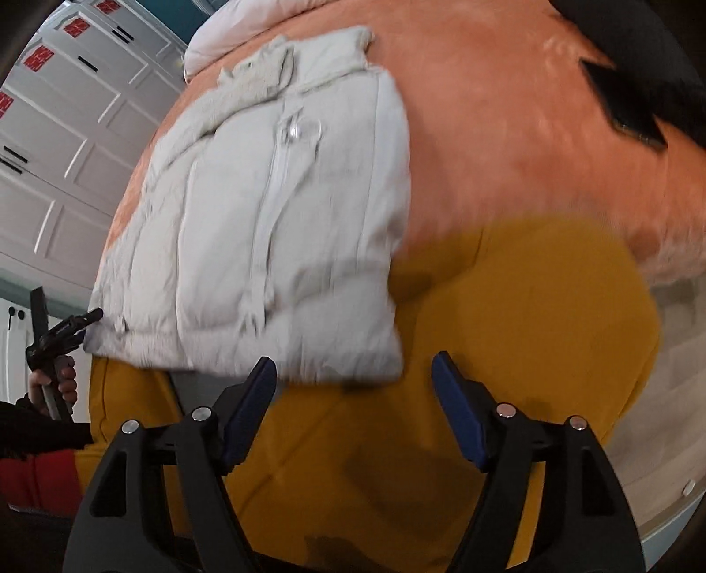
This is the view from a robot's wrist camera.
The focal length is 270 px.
(1) How far is the surface at 271,171 away from the surface at 438,236? Use cm. Tell me briefly.
Solution: Estimated: 14.6 centimetres.
(2) What's the distance between the surface at 315,304 and the surface at 395,359? Use cm. Tell me briefly.
Solution: Roughly 5.9 centimetres.
(3) i need the depth for the surface at 390,374
Use cm. Tell me briefly.
Solution: 14.0 centimetres, roughly.
(4) Please report the distance between the lens and the surface at 271,171. Use cm. Tell me briefly.
Solution: Approximately 20.9 centimetres.
(5) Can you tell me whether the surface at 315,304 or the surface at 448,76 is closer to the camera? Tell me briefly.
Solution: That would be the surface at 315,304.
(6) Between the surface at 395,359 and the surface at 227,249, which is nearer the lens? Tell me briefly.
Solution: Going with the surface at 395,359.
(7) Let me know the depth of the surface at 438,236. Use cm. Tell me briefly.
Solution: It's roughly 18.0 centimetres from the lens.
